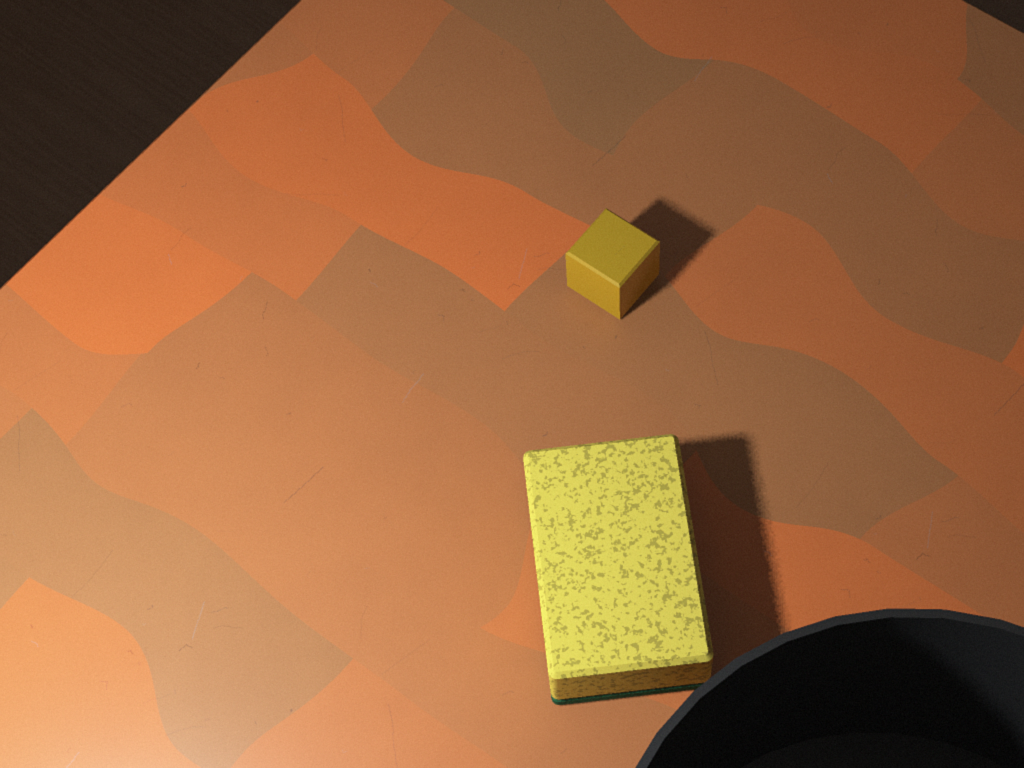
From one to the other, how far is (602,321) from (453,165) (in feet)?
0.338

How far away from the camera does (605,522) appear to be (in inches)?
27.32

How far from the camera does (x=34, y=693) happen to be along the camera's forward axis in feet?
2.328

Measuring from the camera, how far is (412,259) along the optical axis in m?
0.792

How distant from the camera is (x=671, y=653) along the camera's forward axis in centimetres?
66.8

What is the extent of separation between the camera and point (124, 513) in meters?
0.743

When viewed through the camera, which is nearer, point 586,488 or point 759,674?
point 759,674

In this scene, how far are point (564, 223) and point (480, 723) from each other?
0.224 metres

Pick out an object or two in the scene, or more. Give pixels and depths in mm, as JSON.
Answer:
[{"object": "sponge", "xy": [617, 570], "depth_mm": 685}]

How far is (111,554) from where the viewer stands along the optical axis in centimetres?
73.5

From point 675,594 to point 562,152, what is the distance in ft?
0.745

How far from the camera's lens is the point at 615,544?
0.690 m

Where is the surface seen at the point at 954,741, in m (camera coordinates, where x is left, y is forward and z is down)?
(-0.161, 0.673, 0.130)

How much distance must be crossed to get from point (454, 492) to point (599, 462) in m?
0.067

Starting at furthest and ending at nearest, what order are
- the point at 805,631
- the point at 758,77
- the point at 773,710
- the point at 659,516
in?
the point at 758,77, the point at 659,516, the point at 773,710, the point at 805,631

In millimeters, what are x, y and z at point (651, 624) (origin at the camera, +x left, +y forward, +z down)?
(-51, 674, 88)

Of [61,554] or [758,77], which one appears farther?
[758,77]

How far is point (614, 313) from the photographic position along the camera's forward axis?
770 mm
